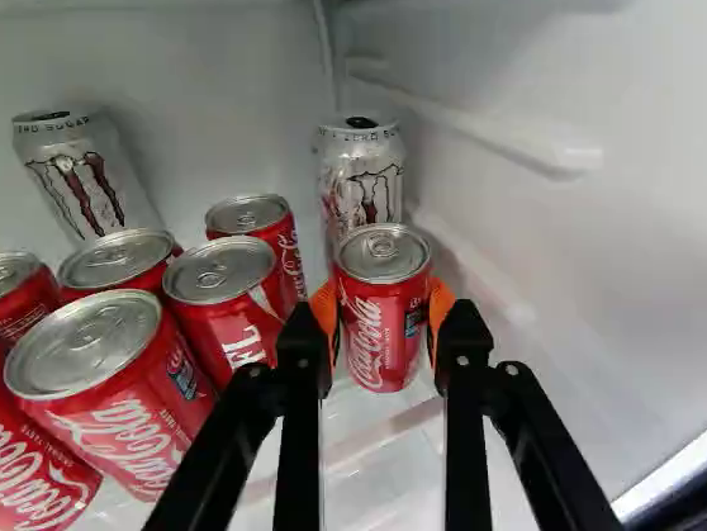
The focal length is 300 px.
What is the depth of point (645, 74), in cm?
9.3
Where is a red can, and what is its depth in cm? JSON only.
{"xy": [371, 339], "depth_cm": 15.6}
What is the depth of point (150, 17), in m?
0.24
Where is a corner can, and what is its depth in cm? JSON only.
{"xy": [363, 183], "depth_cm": 19.4}
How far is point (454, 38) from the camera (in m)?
0.16
